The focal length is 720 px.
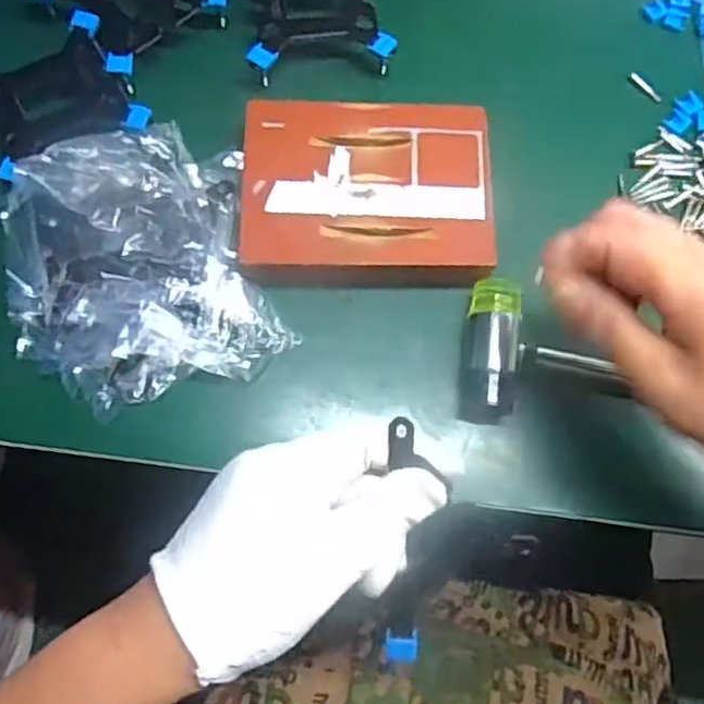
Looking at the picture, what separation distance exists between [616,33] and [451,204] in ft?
0.635

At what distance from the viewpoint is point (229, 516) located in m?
0.291

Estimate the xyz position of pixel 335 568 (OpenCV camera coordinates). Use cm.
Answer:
(-0.7, 8.7, 29.4)

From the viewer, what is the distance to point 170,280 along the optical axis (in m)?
0.384

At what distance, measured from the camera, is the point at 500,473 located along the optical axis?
0.391 meters

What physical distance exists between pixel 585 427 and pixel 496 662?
0.469 feet

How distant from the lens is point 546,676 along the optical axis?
407 millimetres

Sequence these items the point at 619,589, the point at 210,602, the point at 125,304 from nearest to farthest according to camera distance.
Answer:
the point at 210,602 → the point at 125,304 → the point at 619,589

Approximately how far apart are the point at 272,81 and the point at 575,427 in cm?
27.9

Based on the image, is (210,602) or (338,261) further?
(338,261)

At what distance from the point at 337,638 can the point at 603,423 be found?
7.49 inches

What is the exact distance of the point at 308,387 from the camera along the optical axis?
40.2cm

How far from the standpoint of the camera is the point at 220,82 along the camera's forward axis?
1.499ft

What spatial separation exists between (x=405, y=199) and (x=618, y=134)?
158mm

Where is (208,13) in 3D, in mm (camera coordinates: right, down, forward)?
(-87, -207, 440)

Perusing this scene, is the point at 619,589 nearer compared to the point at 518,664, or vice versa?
the point at 518,664

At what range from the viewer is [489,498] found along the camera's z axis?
1.282 ft

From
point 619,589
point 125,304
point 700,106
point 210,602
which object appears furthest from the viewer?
point 619,589

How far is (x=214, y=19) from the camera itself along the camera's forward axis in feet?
1.461

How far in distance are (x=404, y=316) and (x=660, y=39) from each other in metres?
0.261

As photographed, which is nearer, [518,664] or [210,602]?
[210,602]

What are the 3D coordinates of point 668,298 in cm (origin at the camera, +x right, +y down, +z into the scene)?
(12.4, -2.1, 27.9)

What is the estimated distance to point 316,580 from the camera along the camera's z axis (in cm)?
29.2
